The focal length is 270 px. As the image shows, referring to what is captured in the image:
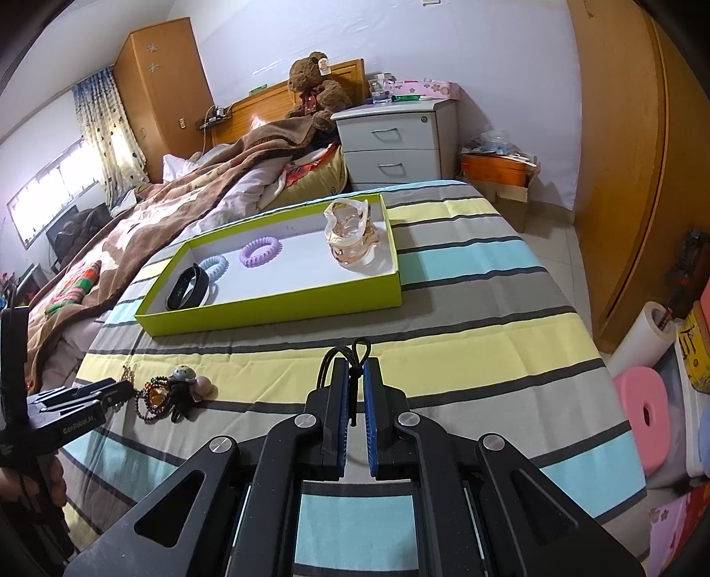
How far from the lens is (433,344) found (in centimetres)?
17.8

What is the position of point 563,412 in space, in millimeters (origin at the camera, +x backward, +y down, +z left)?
(-117, 69, -126)

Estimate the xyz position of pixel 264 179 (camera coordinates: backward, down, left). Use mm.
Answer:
(-820, -397, 295)

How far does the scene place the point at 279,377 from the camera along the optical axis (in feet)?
0.602

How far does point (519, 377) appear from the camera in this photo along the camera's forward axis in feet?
0.470

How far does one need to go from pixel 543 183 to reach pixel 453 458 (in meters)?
1.446

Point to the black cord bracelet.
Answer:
(354, 355)

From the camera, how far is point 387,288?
0.196 meters

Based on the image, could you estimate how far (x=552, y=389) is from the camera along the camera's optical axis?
129mm

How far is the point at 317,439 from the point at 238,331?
177 millimetres

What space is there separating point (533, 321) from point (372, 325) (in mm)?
123

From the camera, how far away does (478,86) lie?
0.867 metres

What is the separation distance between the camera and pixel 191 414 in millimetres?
170

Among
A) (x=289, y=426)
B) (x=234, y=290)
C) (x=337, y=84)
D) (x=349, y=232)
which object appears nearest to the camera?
(x=289, y=426)

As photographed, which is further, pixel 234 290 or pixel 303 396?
pixel 234 290

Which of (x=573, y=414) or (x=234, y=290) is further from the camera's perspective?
(x=234, y=290)

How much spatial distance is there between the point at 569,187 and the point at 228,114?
223.0cm

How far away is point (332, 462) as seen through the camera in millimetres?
65
